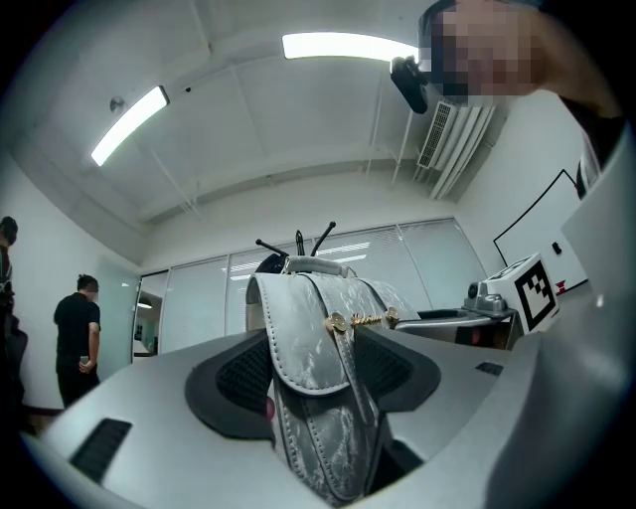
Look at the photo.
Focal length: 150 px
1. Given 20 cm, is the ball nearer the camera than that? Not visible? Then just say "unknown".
unknown
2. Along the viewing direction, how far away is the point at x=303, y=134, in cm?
172 cm
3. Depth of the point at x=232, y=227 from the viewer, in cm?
214 cm
